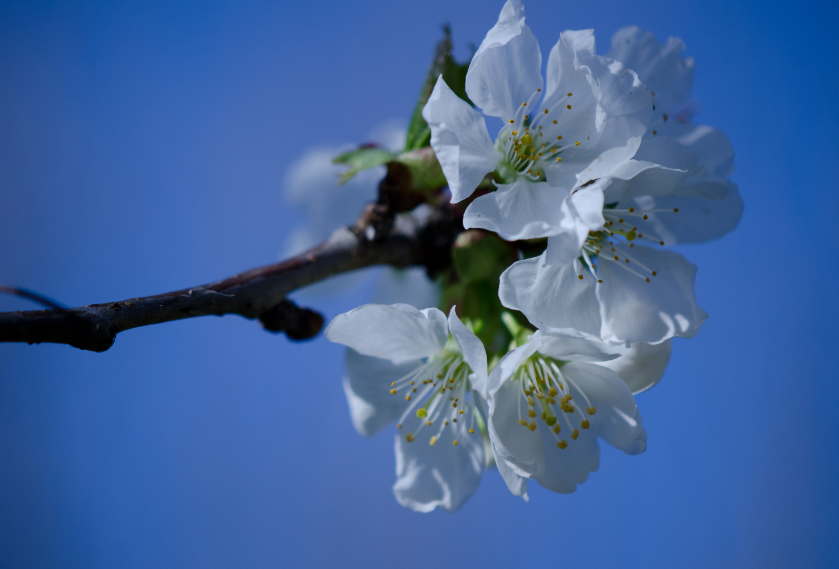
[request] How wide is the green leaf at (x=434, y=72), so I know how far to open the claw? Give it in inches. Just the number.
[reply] 0.3
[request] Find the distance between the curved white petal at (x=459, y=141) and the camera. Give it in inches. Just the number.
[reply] 3.1
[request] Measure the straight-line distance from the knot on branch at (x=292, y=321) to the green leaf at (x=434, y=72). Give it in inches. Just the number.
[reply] 1.6
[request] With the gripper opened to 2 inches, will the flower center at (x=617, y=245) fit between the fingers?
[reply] yes
